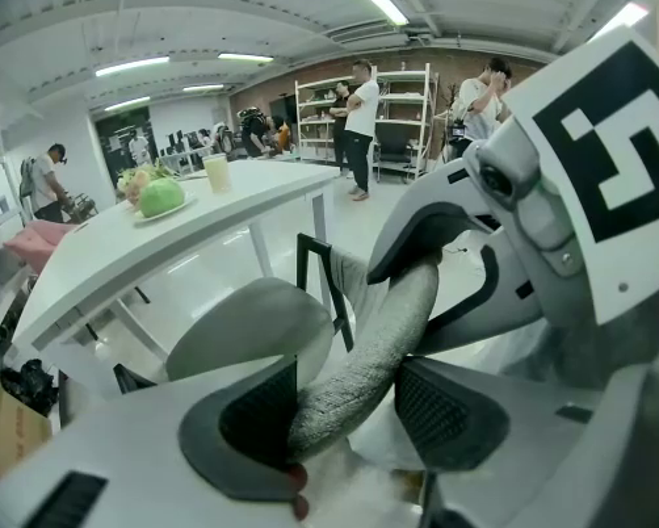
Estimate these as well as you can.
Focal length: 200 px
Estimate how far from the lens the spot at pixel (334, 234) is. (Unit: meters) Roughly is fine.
0.70 m
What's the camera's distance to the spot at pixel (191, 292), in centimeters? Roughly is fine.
127 cm
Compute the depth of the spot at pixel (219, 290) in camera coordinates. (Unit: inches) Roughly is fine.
50 in
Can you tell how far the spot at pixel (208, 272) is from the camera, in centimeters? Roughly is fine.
143 cm
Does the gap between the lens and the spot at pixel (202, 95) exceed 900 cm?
No
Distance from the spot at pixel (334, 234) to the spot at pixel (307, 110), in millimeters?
4907 mm
